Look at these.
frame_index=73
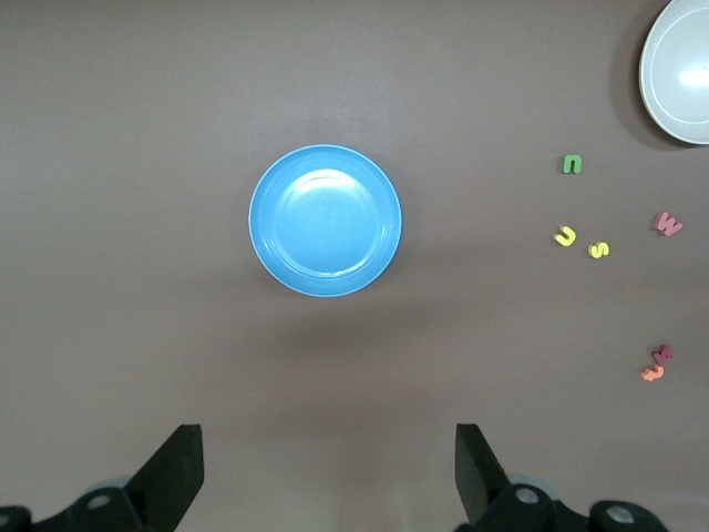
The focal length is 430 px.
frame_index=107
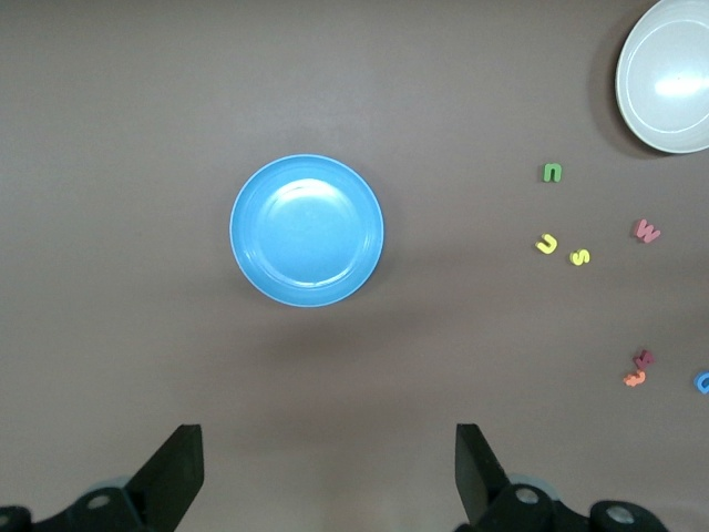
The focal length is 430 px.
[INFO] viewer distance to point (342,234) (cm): 57
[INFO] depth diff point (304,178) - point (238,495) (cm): -10
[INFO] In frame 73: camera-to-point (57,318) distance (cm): 60
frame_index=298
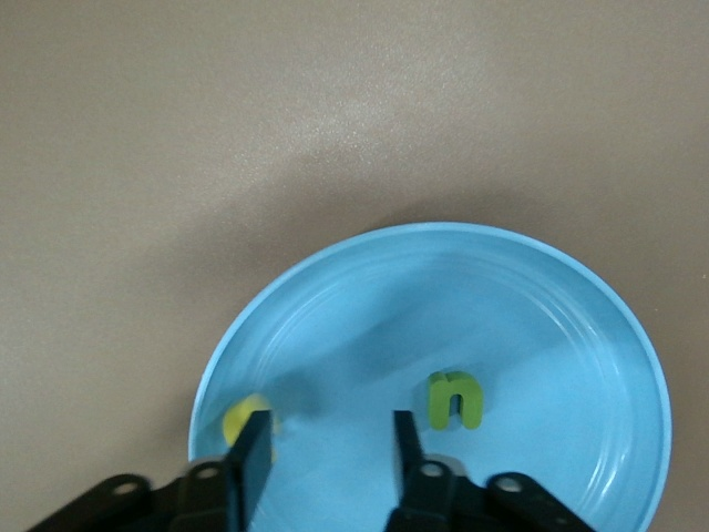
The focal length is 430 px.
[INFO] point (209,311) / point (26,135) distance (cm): 10
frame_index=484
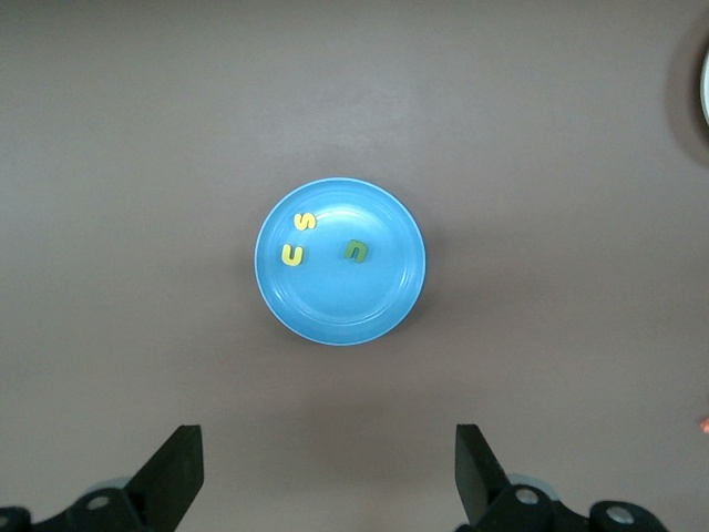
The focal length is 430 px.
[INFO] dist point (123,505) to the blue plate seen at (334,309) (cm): 42
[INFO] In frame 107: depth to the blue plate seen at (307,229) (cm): 57
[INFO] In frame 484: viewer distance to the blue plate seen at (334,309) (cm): 53
